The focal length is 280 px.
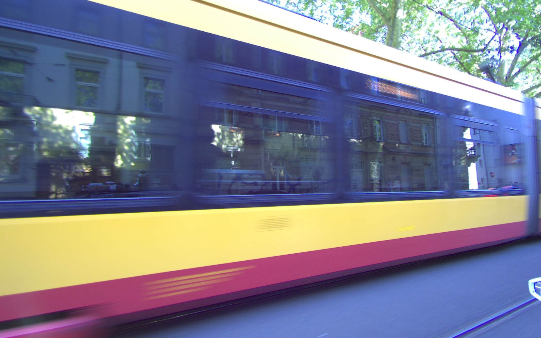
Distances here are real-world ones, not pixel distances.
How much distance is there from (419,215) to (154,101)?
14.3 ft

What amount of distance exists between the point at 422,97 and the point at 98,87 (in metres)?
4.81

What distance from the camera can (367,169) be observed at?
3.50 metres

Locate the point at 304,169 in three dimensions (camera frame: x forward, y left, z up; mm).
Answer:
(3261, -404, -4)

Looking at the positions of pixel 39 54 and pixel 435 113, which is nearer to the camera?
pixel 39 54

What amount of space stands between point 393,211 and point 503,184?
3628 mm

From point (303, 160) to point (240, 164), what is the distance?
36.1 inches

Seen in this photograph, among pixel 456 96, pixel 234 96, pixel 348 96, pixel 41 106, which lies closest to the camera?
pixel 41 106

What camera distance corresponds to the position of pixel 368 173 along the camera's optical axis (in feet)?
12.1

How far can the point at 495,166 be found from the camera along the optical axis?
6003 millimetres

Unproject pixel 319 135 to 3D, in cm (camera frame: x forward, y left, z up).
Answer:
(328, -58, 39)

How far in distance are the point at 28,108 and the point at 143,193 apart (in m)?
0.95

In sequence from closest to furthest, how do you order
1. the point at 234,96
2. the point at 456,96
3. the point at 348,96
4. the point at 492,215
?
the point at 234,96, the point at 348,96, the point at 456,96, the point at 492,215

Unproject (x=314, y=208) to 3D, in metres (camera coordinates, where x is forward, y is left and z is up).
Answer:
(3.12, -0.49, -0.43)

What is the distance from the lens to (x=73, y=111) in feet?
6.75

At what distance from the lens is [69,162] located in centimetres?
204

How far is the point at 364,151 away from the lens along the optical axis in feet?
11.9

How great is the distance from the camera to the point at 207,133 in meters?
4.90

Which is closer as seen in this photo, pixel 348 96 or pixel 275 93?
pixel 275 93

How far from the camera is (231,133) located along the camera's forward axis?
274 centimetres

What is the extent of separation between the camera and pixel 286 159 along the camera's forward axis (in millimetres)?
5061

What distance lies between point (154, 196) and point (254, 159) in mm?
970

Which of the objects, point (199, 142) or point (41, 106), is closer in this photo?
point (41, 106)
